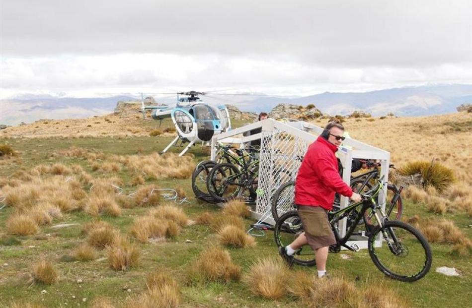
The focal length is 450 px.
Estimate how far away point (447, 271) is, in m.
6.566
